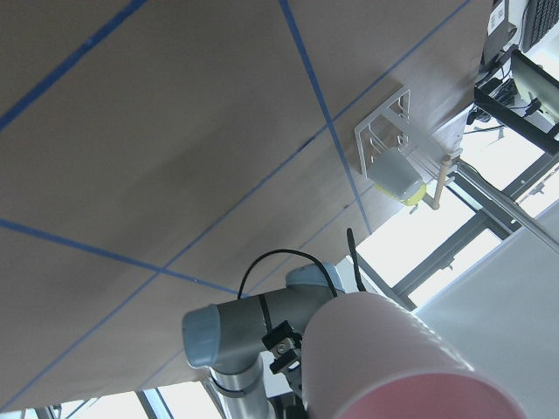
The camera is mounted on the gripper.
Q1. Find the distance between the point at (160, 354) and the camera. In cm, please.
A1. 99.4 centimeters

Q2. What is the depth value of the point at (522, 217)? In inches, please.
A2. 50.4 inches

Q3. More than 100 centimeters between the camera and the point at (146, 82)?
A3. no

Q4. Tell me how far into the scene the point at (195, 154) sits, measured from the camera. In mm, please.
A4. 554 millimeters

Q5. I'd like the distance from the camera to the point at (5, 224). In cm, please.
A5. 44.2 centimeters

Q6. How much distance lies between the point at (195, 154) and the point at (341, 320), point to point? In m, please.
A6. 0.424 meters

